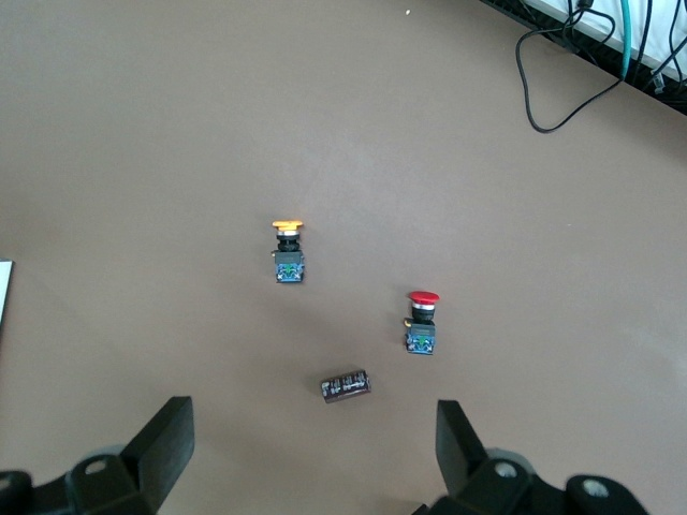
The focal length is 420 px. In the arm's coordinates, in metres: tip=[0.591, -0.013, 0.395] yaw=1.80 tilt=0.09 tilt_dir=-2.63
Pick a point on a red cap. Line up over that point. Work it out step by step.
Red cap: pixel (421, 297)
Where the gripper would land: (343, 295)
Offset right in the picture: about 0.102 m
Offset up in the picture: about -0.002 m
Picture right, in the arm's axes = (cos(yaw), sin(yaw)) = (cos(1.80), sin(1.80)) = (-0.227, 0.974)
Picture up, in the arm's axes = (-sin(yaw), cos(yaw)) = (-0.974, -0.227)
Move = offset right * picture right + offset up * picture up = 0.102 * (-0.227, 0.974) + (-0.002) * (-0.974, -0.227) = (-0.021, 0.100) m
Goal = tip + move = (0.591, -0.013) + (-0.021, 0.100) = (0.570, 0.087) m
Distance to move = sqrt((-0.021)^2 + 0.100^2) = 0.102 m
Lined up before the move (within 0.02 m)? 0.102 >= 0.02, so no
